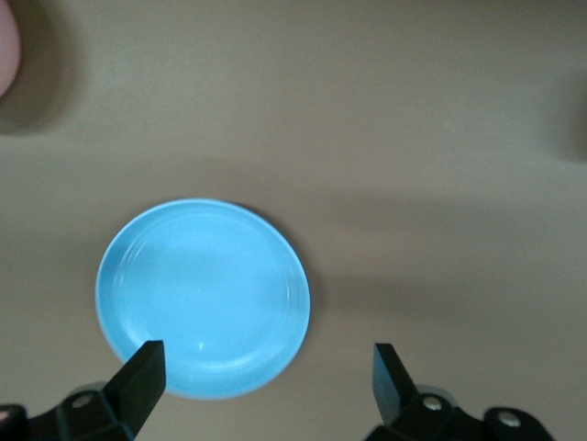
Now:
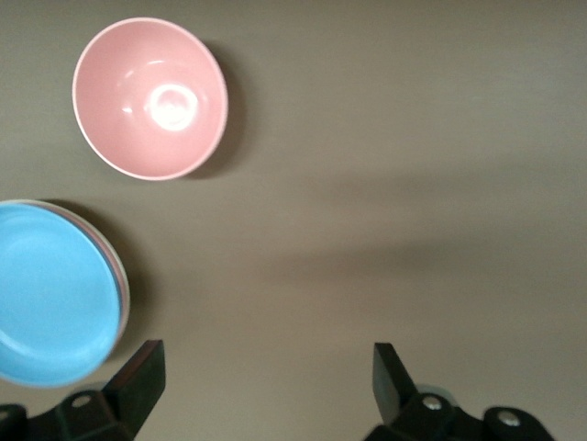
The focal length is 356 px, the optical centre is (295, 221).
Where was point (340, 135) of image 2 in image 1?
[167, 118]
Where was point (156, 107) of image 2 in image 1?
out of view
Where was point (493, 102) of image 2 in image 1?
[343, 116]
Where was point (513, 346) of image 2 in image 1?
[333, 389]
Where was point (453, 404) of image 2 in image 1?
on the gripper
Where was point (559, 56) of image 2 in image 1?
[418, 81]
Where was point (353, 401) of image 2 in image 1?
[152, 418]
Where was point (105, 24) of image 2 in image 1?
out of view
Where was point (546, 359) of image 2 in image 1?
[366, 408]
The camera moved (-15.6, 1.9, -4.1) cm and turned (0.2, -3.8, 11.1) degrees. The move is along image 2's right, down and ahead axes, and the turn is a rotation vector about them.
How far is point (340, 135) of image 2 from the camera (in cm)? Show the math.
In image 1: (167, 118)
Lens distortion: small
With the camera's turn undone = (167, 118) rotated by (-0.2, 3.8, -11.1) degrees = (176, 145)
Parallax in x = 176 - 340 = -164 px
Pixels from centre = 176 - 295 = -119 px
Depth = (focal length * move right - pixels from centre * move ahead) / parallax = (356 * (-15.6) - (-119) * (-4.1)) / (-164) = (-5553.6 - 487.9) / (-164) = -6041.5 / (-164) = 36.8 cm
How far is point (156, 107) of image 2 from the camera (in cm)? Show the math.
In image 1: out of view, so can't triangulate
Estimated depth: about 35.4 cm
